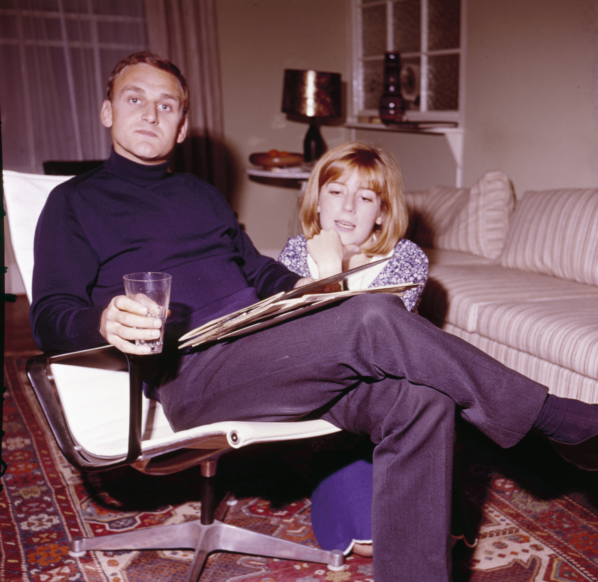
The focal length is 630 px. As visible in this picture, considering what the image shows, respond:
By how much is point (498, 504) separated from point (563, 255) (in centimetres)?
123

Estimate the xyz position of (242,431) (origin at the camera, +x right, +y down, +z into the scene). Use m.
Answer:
(-0.10, 0.25, 1.11)

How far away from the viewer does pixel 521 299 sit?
90.4 inches

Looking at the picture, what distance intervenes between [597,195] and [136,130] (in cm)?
182

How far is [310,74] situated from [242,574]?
331 cm

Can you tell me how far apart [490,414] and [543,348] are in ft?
3.29

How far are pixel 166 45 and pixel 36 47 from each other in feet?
2.72

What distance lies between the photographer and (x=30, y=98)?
13.3 feet

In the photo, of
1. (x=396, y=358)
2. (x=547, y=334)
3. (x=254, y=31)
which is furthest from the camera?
(x=254, y=31)

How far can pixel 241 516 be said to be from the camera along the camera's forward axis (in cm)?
165

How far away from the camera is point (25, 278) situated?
4.70 ft

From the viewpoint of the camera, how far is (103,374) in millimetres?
1432

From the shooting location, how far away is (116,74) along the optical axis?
1525 mm

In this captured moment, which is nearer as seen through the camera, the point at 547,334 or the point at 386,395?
the point at 386,395

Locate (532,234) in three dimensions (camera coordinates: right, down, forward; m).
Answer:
(1.00, -0.24, 2.71)

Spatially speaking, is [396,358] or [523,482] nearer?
[396,358]

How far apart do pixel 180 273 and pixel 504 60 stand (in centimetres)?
266

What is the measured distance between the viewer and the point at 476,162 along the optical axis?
12.0 ft

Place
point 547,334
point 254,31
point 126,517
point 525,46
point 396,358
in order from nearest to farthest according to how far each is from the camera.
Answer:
1. point 396,358
2. point 126,517
3. point 547,334
4. point 525,46
5. point 254,31

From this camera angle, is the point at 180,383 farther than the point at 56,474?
No

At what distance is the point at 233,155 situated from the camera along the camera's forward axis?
15.8 ft

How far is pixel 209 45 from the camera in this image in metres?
4.46

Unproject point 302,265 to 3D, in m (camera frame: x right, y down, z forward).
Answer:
(0.01, -0.07, 1.81)
